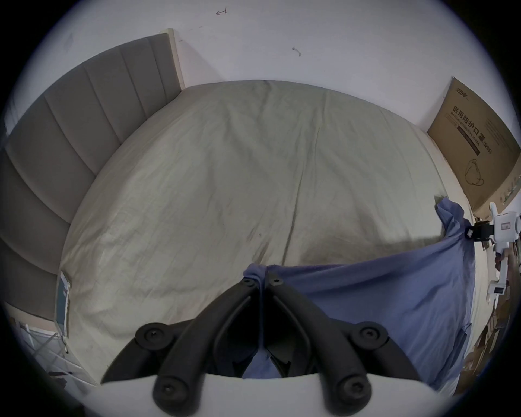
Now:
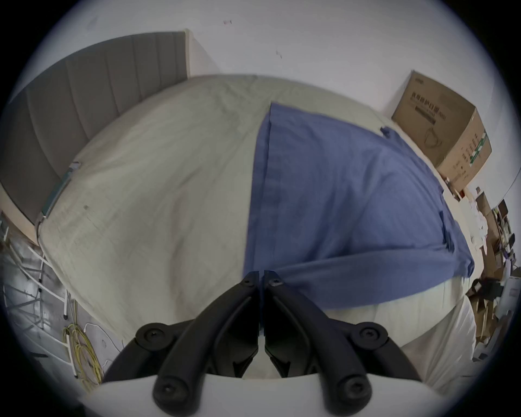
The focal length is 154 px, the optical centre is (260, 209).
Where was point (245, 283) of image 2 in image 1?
on the gripper
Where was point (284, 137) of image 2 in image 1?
hidden
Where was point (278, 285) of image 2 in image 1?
on the gripper
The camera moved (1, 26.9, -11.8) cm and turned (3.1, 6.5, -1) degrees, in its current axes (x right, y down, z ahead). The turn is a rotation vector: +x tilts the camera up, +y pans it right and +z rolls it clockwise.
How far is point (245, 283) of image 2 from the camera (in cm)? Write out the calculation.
Same point in image 1: it moves with the camera, so can't triangulate
Depth ≈ 9.0 cm
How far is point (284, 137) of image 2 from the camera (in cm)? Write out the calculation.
Same point in image 1: hidden, so can't triangulate
Depth ≈ 26.1 cm
